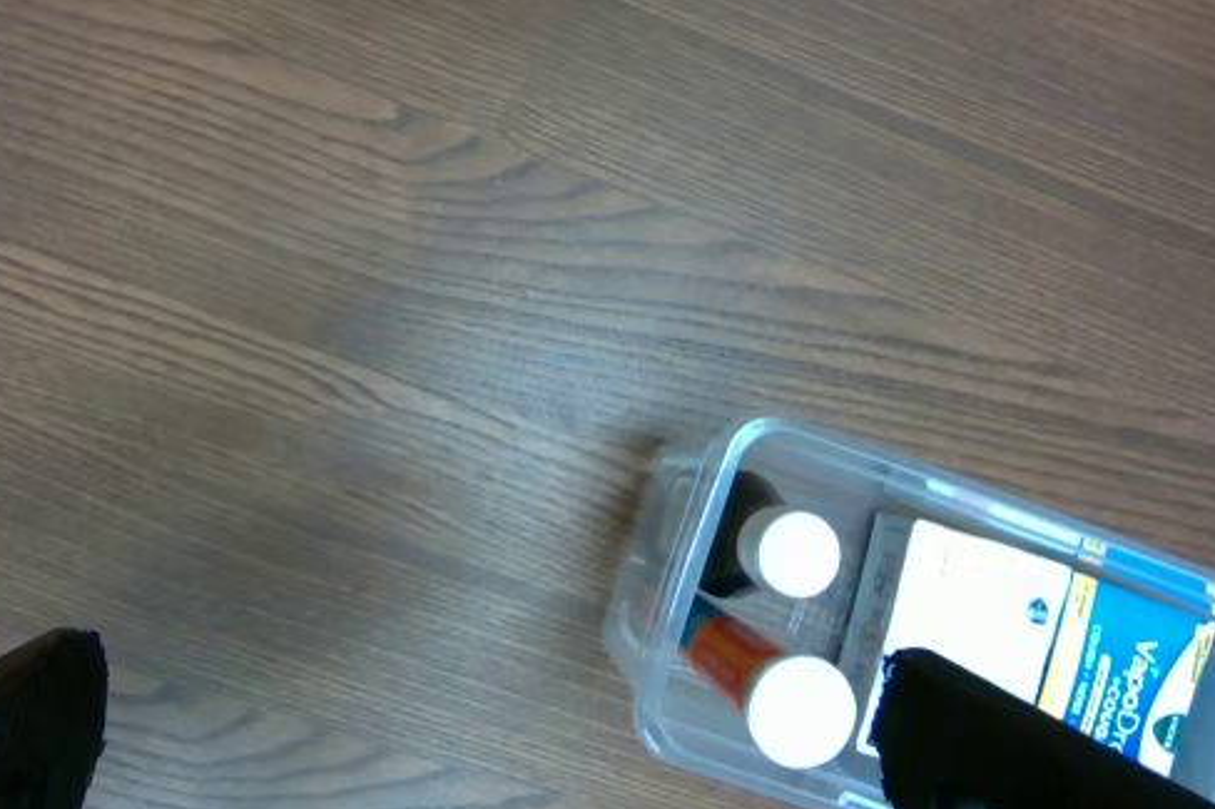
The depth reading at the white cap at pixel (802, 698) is 25.0 cm.
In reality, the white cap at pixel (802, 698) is 3.4 cm wide.
